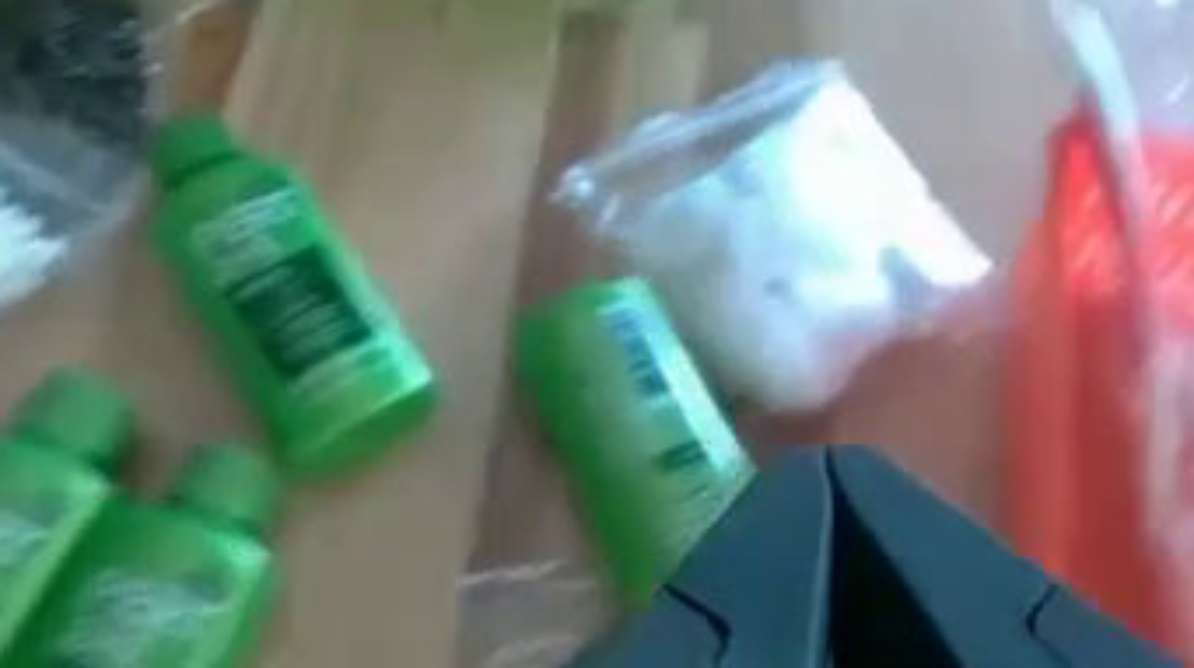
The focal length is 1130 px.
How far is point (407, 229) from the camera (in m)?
0.30
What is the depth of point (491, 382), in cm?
28.5
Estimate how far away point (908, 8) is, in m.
0.37
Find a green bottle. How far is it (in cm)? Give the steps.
Location: (642, 435)
Edge pixels: (569, 464), (710, 393)
Size in the image = √((710 − 569)² + (464 − 393)²) = 158 px
Real size ≈ 3.7 cm
Distance = focal length × real size / size in the image = 1130 × 3.7 / 158 = 26.5 cm
